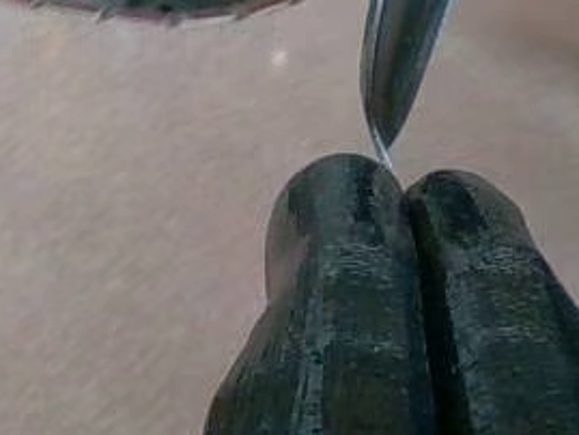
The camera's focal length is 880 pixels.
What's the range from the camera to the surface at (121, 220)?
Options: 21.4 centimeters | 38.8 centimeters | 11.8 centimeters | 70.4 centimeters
21.4 centimeters
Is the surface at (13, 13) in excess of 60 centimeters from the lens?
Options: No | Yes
No
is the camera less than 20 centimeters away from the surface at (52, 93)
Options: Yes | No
No
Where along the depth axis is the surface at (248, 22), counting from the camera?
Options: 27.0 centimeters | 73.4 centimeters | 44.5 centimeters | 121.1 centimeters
27.0 centimeters
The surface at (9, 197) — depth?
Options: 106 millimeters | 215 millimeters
215 millimeters
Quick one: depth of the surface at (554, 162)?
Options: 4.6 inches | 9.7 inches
9.7 inches
